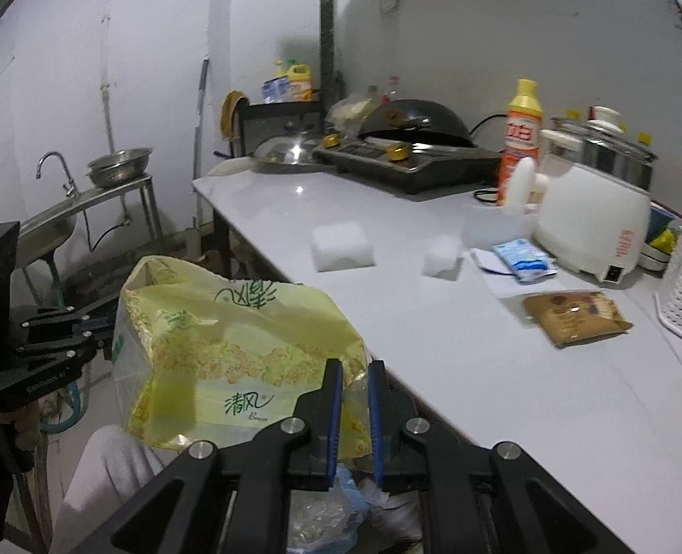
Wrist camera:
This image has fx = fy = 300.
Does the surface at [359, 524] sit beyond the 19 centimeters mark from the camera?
Yep
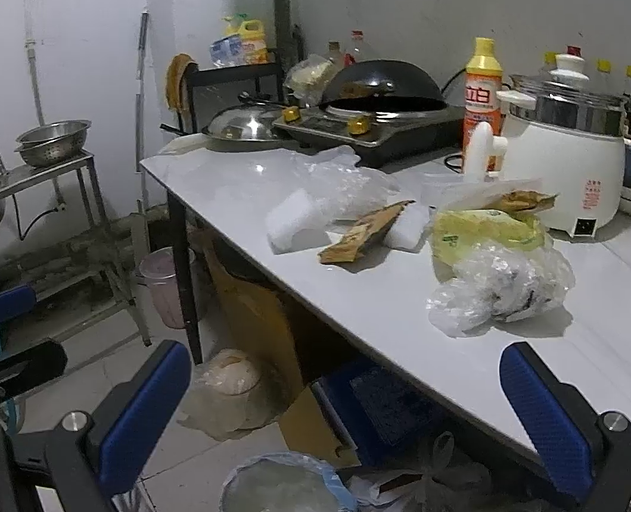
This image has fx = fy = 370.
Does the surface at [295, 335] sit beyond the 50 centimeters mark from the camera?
Yep
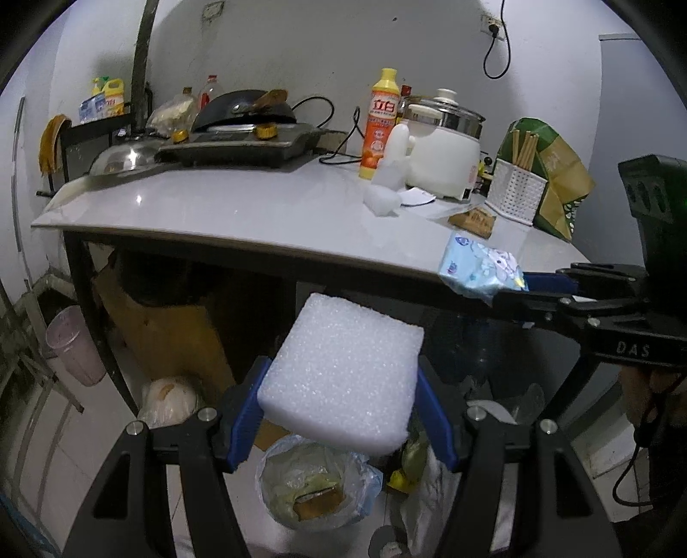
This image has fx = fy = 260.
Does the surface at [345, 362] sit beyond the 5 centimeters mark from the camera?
Yep
